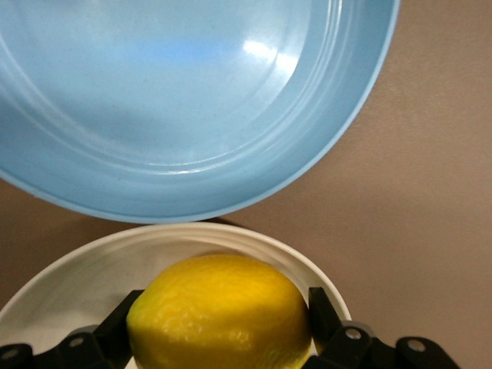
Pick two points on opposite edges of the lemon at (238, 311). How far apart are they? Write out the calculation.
True size ≈ 7.7 cm
Endpoints: (129, 311), (307, 311)
Size in pixels = 307 − 129 = 178 px
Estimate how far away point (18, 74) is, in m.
0.125
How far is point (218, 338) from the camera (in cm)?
11.0
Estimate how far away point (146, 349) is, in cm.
11.4
